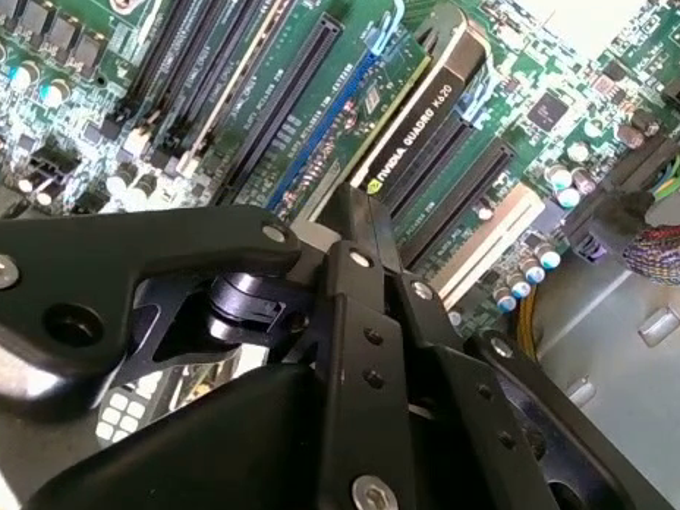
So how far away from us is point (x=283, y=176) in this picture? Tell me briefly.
Depth: 234 millimetres.
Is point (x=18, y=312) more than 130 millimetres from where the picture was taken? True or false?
False.
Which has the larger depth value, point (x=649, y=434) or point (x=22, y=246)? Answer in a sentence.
Point (x=649, y=434) is deeper.
